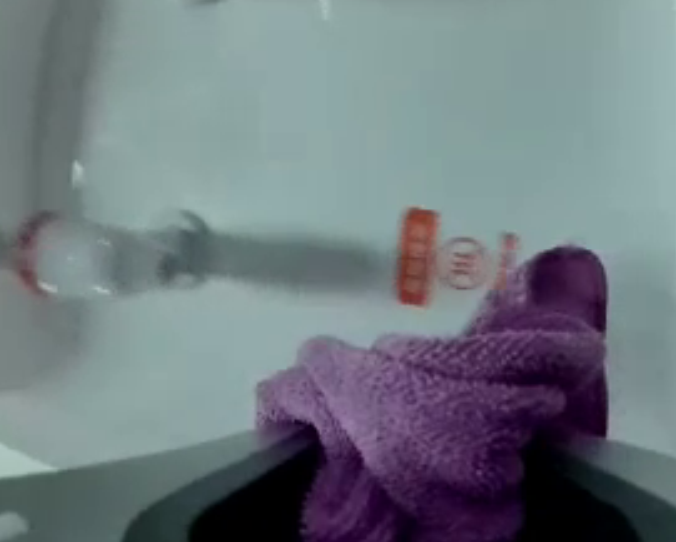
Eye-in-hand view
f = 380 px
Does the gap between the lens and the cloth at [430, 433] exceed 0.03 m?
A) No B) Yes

B)

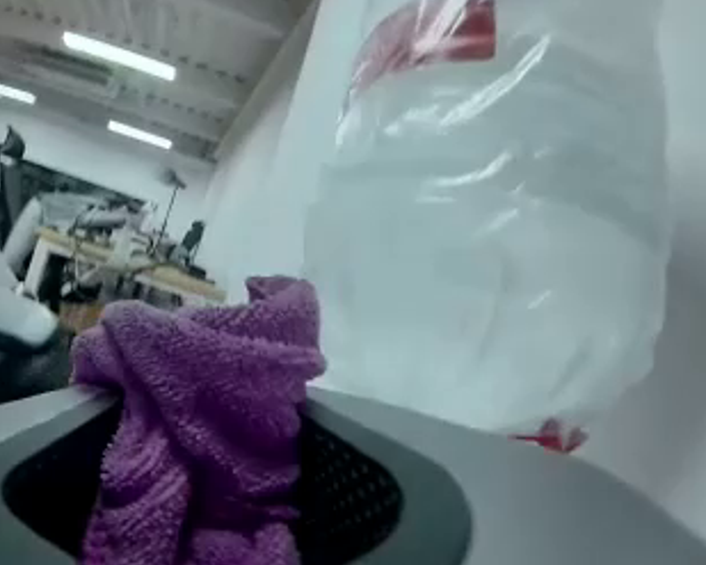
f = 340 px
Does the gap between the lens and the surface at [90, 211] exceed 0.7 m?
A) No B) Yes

B)

